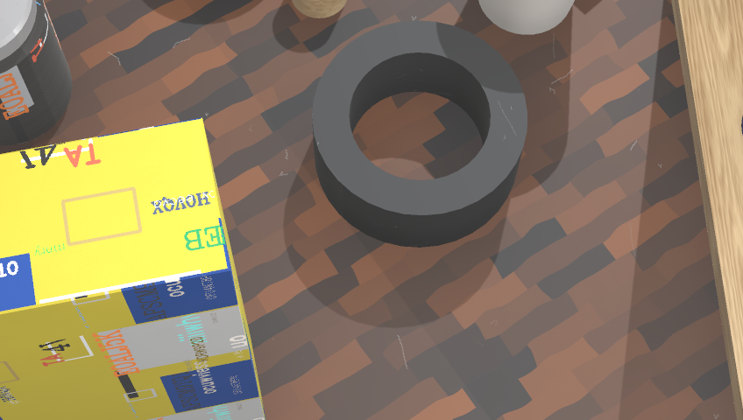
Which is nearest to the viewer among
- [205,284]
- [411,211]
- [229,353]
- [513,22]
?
[205,284]

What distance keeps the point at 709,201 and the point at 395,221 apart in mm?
176

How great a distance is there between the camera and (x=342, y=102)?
2.651ft

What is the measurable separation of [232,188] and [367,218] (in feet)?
0.277

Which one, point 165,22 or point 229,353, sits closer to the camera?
point 229,353

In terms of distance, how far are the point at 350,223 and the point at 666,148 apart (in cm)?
18.5

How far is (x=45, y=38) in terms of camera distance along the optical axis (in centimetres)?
78.7

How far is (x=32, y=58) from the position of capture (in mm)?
780

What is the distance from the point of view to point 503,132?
802 mm

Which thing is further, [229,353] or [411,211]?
[411,211]

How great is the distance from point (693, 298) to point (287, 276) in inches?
8.73

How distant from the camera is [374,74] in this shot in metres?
0.826

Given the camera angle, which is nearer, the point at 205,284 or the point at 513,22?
the point at 205,284

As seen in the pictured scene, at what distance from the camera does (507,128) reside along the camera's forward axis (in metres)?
0.803

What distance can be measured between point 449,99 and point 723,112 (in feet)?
0.507

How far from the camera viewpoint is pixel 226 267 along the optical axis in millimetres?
528

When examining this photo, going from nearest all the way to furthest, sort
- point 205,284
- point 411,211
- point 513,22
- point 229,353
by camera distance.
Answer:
point 205,284 < point 229,353 < point 411,211 < point 513,22

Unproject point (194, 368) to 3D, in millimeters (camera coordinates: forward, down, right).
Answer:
(628, 67, -74)

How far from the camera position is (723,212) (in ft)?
2.698

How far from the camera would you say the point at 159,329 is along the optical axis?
1.876ft

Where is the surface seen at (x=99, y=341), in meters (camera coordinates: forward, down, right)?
(0.570, 0.050, -0.103)

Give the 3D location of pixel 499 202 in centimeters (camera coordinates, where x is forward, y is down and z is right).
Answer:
(82.4, -0.4, 7.0)
